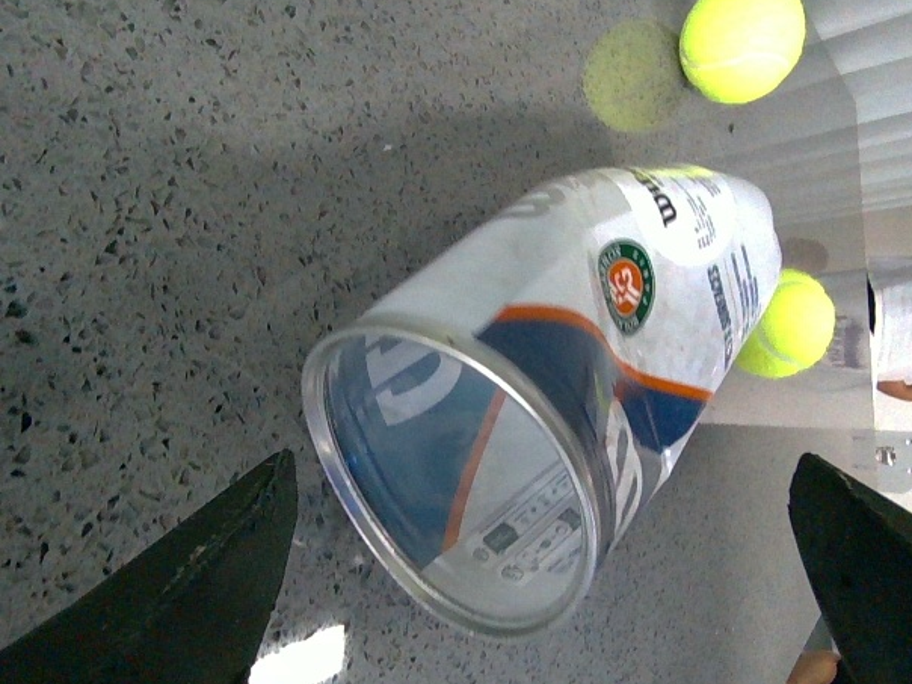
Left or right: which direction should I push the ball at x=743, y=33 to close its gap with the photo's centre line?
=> left
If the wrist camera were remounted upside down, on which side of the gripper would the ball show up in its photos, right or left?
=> left
